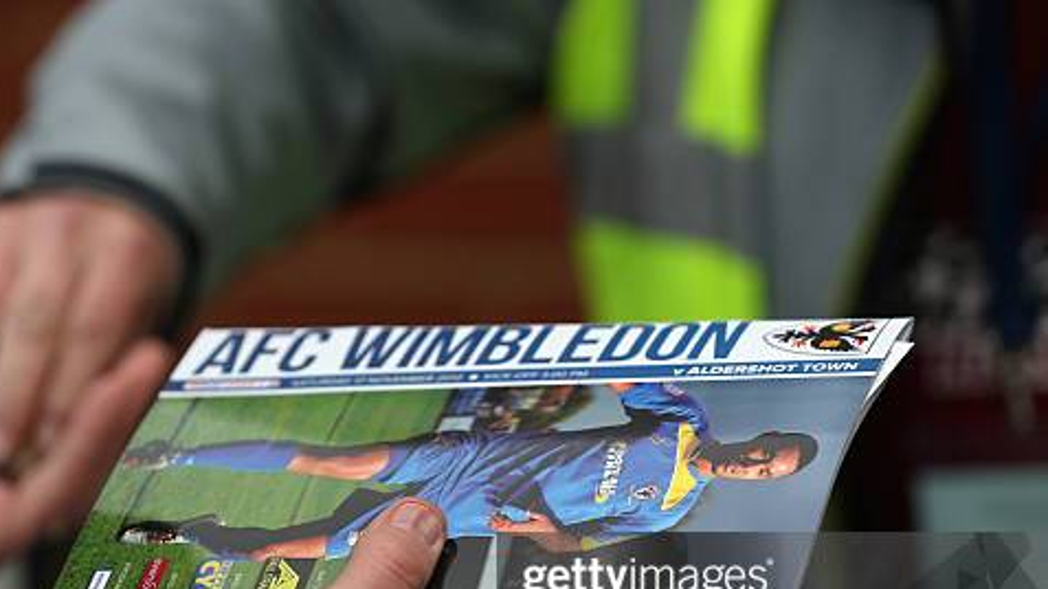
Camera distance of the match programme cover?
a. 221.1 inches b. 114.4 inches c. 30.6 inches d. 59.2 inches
c
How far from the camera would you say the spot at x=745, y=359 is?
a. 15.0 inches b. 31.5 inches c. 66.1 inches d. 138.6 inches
b
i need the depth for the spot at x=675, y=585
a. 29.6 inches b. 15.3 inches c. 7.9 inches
a
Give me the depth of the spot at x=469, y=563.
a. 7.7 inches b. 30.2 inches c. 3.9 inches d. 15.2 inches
b
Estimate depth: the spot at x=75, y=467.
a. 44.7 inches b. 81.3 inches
a
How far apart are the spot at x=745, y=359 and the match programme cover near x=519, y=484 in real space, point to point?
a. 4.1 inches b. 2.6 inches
b
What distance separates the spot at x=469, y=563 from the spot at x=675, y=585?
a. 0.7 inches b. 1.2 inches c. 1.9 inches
c
